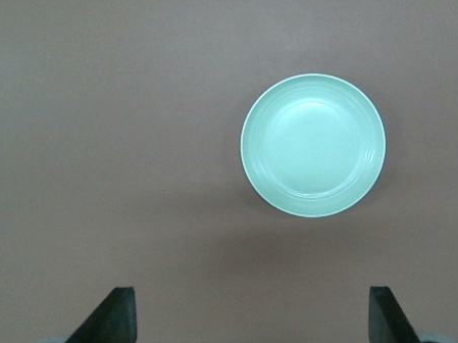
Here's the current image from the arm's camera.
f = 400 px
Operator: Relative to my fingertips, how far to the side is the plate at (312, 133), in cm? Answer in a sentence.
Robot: Lining my fingers up with the plate at (312, 133) takes a sideways move of 5.7 cm to the right.
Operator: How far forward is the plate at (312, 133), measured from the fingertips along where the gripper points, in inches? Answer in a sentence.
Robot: Looking down the gripper's axis, the fingertips are behind the plate at (312, 133) by 15.7 in.
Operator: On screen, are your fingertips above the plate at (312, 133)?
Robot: No.
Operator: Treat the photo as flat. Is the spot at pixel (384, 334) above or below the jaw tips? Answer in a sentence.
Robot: The spot at pixel (384, 334) appears below the jaw tips in the photo.
